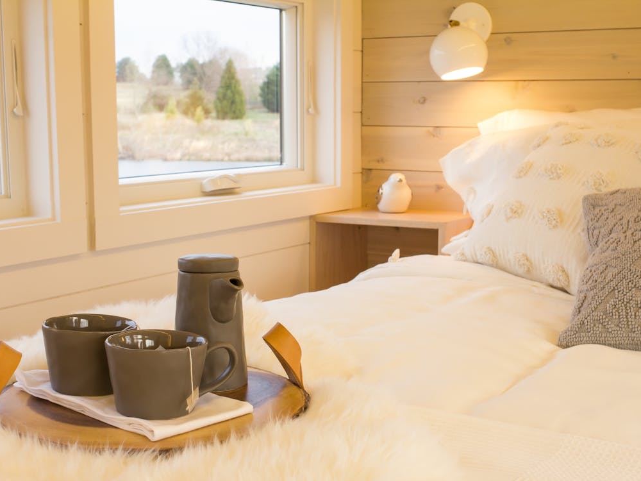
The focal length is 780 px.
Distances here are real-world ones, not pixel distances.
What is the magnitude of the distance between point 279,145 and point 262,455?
214 cm

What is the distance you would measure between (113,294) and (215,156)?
0.69 meters

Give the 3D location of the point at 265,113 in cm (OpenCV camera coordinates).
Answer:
(-19, -44, 271)

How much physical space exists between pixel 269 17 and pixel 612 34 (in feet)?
3.68

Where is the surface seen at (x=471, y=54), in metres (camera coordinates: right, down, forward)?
(0.46, -0.56, 2.35)

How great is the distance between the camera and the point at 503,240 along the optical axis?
179 cm

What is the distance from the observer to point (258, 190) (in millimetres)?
2587

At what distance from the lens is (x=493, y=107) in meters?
2.59

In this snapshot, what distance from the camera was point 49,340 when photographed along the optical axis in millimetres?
823

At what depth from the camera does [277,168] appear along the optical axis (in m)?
2.74

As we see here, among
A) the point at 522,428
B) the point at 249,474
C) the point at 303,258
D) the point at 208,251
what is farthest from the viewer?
the point at 303,258

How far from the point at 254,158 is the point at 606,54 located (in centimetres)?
118

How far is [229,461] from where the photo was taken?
0.70 metres

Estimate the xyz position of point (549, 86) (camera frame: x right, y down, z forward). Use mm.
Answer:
(738, -496, 2499)

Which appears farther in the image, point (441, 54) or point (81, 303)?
point (441, 54)

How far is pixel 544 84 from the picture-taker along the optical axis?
8.23 ft

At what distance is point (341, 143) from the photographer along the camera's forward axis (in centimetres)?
275

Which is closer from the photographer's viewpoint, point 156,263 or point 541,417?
point 541,417

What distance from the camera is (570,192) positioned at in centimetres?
174

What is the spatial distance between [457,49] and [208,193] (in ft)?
2.87

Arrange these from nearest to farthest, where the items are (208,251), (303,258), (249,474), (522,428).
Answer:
(249,474) < (522,428) < (208,251) < (303,258)

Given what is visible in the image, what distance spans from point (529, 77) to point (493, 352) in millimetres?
1531
